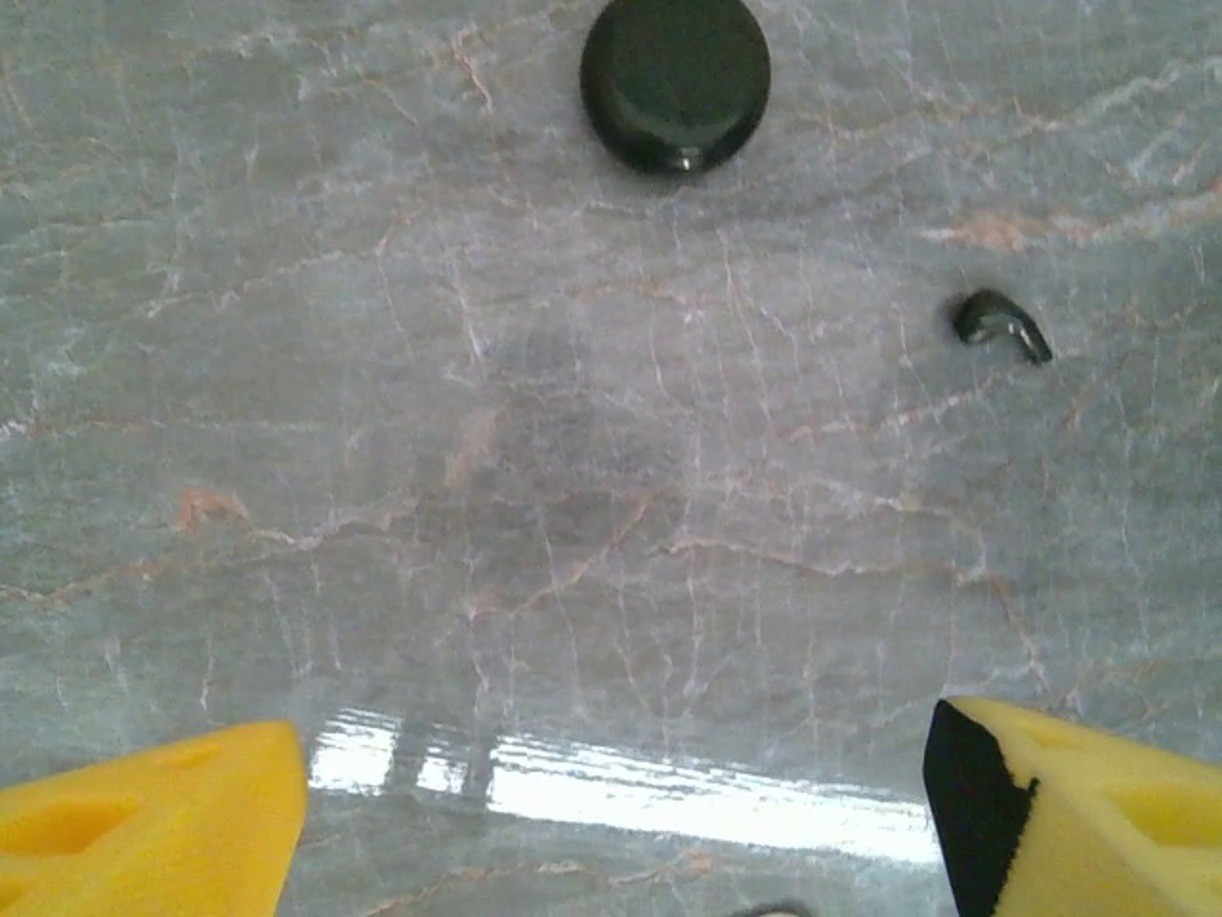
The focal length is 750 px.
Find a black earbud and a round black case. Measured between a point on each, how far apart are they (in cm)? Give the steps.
Black earbud: at (1001, 327), depth ≈ 21.3 cm
Round black case: at (673, 79), depth ≈ 18.7 cm
Offset in the image plane ≈ 11.2 cm
Depth offset = 21.3 - 18.7 = 2.6 cm
Straight-line distance = √(offset in the image plane² + depth offset²) = √(11.2² + 2.6²) = 11.5 cm
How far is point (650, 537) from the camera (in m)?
0.219
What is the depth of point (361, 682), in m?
0.217
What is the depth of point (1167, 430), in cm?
22.9
